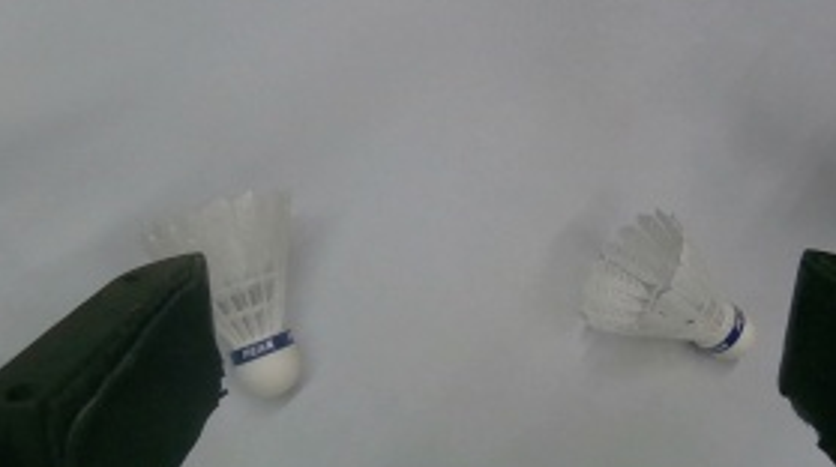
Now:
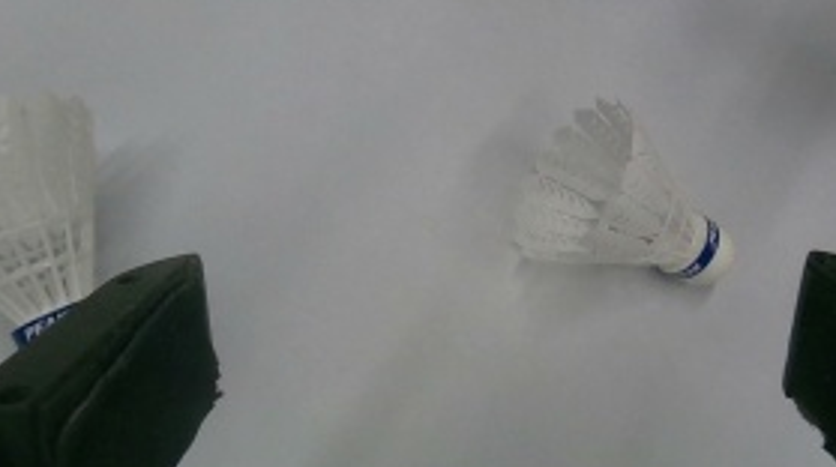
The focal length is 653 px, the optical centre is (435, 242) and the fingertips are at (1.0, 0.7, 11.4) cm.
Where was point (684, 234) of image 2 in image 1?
[716, 319]
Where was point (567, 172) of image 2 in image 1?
[627, 259]
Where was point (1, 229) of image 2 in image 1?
[234, 282]
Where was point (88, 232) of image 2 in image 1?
[281, 285]
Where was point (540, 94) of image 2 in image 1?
[609, 197]
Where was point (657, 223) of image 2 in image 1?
[695, 310]
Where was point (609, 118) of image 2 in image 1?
[664, 223]
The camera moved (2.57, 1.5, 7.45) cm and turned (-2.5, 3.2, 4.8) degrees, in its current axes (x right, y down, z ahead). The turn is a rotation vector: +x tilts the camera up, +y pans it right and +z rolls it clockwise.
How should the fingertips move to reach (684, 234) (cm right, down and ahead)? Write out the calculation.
Same point in image 1: (716, 319)
Lens distortion: small
Without the rotation = (716, 319) rotated by (2.5, -3.2, -4.8) degrees = (677, 267)
Shift in y = 267 - 234 = 33 px
Pixels from centre = 267 - 242 = 25 px
Depth = (focal length * move down - pixels from centre * move ahead) / shift = (653 * 1.5 - 25 * 7.45) / 33 = (979.5 - 186.25) / 33 = 793.25 / 33 = 24.0 cm
Right of the camera = (x - centre x) * depth / focal length = (684 - 435) * 24.0 / 653 = 9.2 cm
Down from the camera = (y - centre y) * depth / focal length = (234 - 242) * 24.0 / 653 = -0.3 cm
Offset = (right, down, depth) - fingertips = (9.2, -0.3, 24.0) - (1.0, 0.7, 11.4) = (8.2, -1.0, 12.6) cm
Is that point where the fingertips would close? no
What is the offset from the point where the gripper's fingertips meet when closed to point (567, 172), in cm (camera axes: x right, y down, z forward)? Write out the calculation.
Same point in image 1: (627, 259)
Lens distortion: small
Without the rotation = (627, 259) rotated by (2.5, -3.2, -4.8) degrees = (588, 216)
Shift in y = 216 - 172 = 44 px
Pixels from centre = 216 - 242 = -26 px
Depth = (focal length * move down - pixels from centre * move ahead) / shift = (653 * 1.5 - (-26) * 7.45) / 44 = (979.5 - (-193.7)) / 44 = 1173.2 / 44 = 26.7 cm
Right of the camera = (x - centre x) * depth / focal length = (567 - 435) * 26.7 / 653 = 5.4 cm
Down from the camera = (y - centre y) * depth / focal length = (172 - 242) * 26.7 / 653 = -2.9 cm
Offset = (right, down, depth) - fingertips = (5.4, -2.9, 26.7) - (1.0, 0.7, 11.4) = (4.4, -3.6, 15.3) cm
Is that point where the fingertips would close? no
